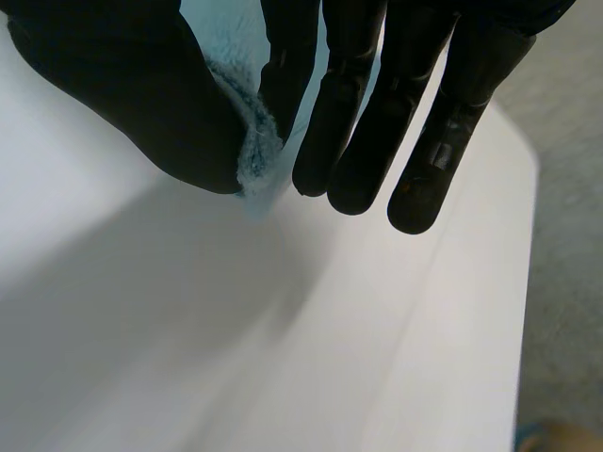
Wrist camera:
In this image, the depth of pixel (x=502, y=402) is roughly 30.0 cm.
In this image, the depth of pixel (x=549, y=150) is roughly 64.3 cm.
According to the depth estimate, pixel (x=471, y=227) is 38.6 cm from the camera.
